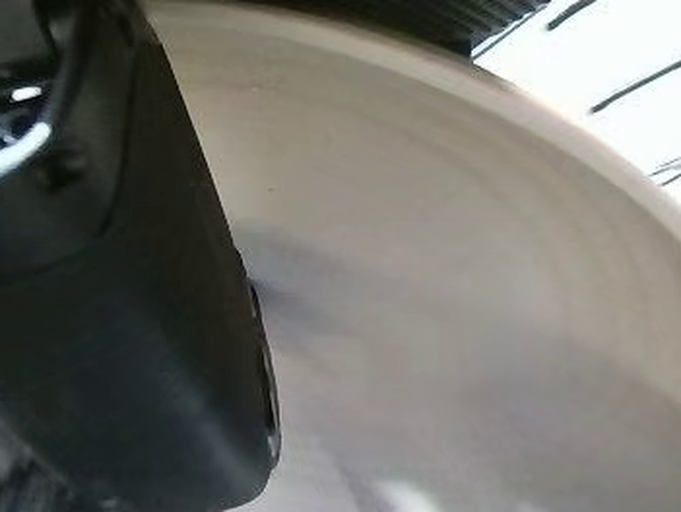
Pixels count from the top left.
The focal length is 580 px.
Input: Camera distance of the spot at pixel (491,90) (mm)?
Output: 75 mm.
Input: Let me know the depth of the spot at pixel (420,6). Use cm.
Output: 6.3 cm.
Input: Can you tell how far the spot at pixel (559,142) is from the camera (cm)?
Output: 8.7 cm.
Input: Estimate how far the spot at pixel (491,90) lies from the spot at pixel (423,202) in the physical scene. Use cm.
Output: 4.7 cm.
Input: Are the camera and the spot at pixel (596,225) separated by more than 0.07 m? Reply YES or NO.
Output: YES.
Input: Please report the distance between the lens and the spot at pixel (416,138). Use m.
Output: 0.105 m.
